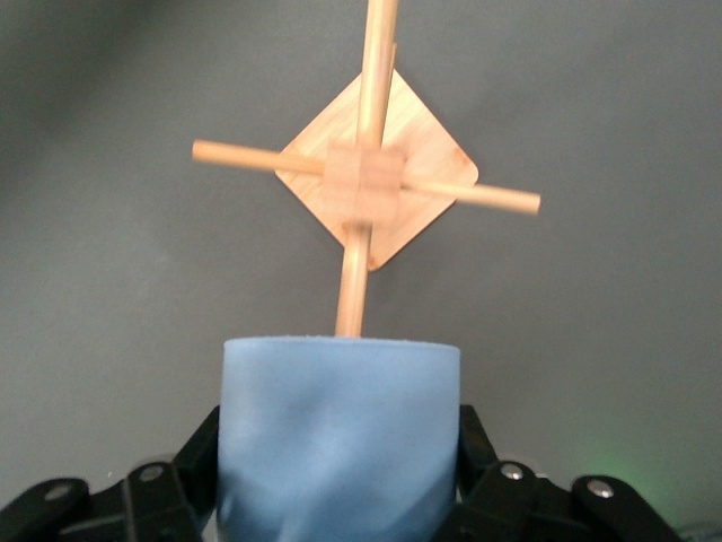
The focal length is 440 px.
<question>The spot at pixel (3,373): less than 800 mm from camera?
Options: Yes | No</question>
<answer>Yes</answer>
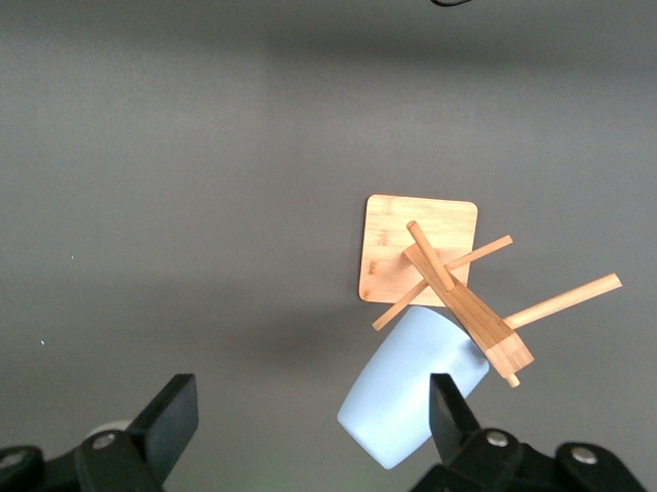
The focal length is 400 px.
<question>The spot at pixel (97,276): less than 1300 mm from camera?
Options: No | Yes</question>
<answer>Yes</answer>
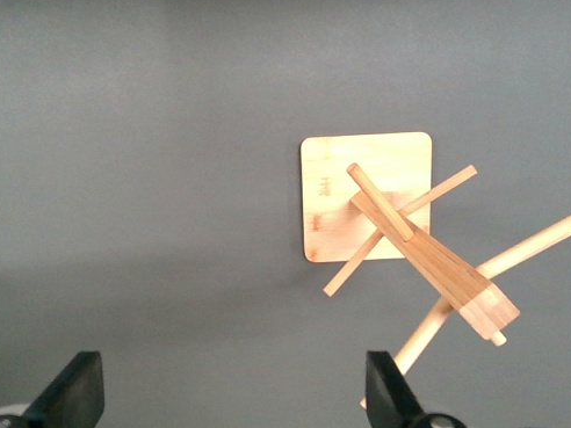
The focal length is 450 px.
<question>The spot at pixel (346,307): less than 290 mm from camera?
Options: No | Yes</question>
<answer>No</answer>
